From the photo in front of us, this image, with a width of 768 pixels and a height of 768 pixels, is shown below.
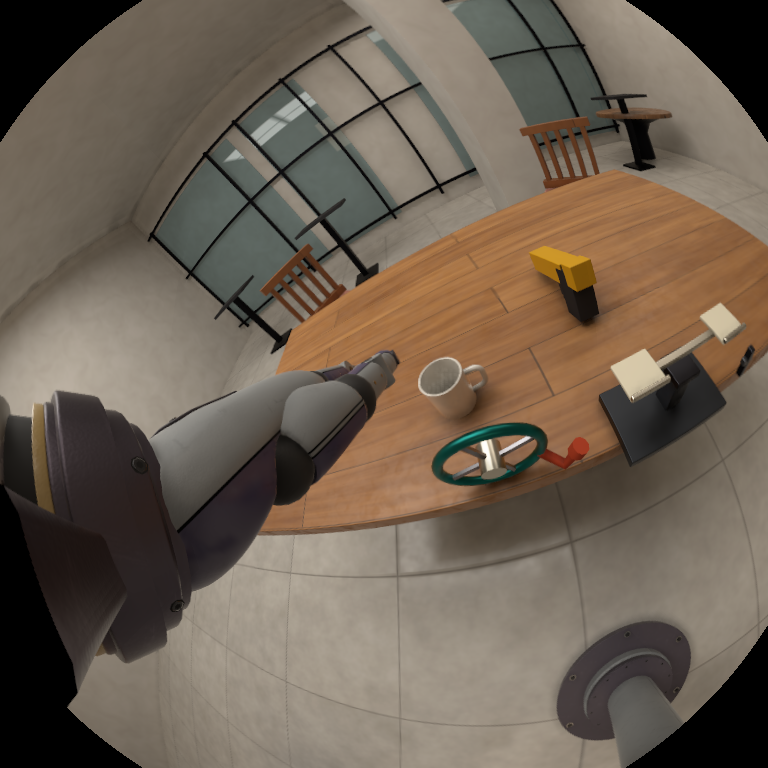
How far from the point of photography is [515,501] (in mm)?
1014

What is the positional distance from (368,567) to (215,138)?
230.85 inches

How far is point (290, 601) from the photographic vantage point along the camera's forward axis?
126.2 cm

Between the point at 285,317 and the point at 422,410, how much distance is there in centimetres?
468.1

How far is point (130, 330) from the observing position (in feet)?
10.186

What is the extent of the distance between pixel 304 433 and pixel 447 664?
1333mm

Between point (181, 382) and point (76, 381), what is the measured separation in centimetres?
194.1

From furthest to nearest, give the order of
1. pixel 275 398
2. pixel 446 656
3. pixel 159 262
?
1. pixel 159 262
2. pixel 446 656
3. pixel 275 398

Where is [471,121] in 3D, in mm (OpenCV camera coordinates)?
(758, -2274, 1498)

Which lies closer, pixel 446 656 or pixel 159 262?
pixel 446 656

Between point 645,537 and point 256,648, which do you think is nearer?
point 645,537

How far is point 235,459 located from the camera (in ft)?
0.189

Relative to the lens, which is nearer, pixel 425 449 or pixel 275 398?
pixel 275 398

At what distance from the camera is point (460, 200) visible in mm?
3543

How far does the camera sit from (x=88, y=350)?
233.2 centimetres

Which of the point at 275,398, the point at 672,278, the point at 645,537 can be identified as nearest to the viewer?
the point at 275,398

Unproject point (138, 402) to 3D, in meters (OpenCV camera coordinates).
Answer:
(-3.755, 0.283, 2.984)

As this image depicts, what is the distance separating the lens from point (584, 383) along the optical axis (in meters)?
0.392

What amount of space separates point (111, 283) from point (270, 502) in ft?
18.867

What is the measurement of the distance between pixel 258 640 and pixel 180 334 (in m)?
4.925

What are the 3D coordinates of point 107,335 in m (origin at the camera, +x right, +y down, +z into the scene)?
(-4.372, -0.767, 2.684)

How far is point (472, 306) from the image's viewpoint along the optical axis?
0.682m

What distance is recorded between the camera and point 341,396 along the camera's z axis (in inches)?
4.12
